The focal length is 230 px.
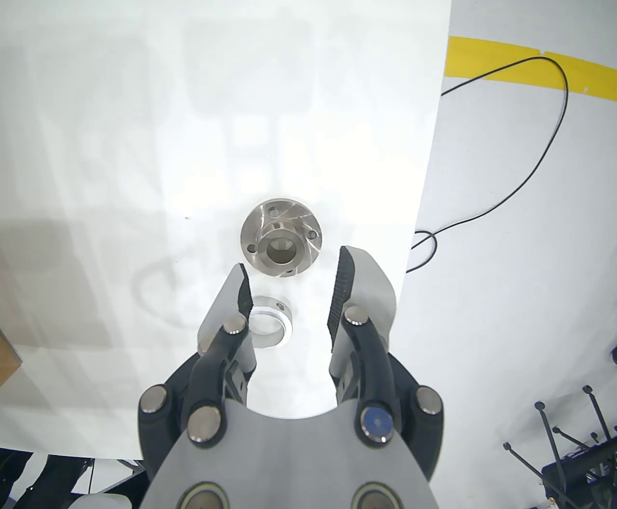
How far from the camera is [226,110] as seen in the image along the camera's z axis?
131 millimetres

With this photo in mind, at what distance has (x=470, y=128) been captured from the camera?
0.68 m

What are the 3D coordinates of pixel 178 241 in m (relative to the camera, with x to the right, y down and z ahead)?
(-0.089, -0.008, 0.165)

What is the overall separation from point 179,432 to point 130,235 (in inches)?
5.73

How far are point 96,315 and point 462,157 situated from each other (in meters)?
0.94

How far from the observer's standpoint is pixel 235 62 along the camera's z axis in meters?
0.12

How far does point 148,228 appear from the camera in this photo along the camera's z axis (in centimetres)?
15.9

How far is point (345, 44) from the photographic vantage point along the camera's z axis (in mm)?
119

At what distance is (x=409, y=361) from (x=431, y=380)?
0.634 feet

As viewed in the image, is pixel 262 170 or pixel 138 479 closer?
pixel 262 170

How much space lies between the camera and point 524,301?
0.97 metres

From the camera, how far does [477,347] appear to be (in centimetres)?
104.5

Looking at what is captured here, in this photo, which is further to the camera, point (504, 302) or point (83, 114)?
point (504, 302)

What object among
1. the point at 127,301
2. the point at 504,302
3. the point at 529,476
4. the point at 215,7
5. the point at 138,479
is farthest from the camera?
the point at 529,476

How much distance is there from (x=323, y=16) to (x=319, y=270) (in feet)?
0.51

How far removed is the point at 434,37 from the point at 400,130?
0.170 feet

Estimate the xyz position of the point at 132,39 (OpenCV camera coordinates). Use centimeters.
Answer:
(-9.1, -11.5, 11.2)

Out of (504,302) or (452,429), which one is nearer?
(504,302)

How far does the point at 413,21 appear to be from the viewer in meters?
0.12

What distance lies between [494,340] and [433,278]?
0.51m

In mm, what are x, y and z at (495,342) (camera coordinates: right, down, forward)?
(895, 416, 1044)

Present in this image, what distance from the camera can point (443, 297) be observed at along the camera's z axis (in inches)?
36.50

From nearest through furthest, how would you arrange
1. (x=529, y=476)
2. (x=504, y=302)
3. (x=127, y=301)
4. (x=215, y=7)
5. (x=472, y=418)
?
(x=215, y=7), (x=127, y=301), (x=504, y=302), (x=472, y=418), (x=529, y=476)
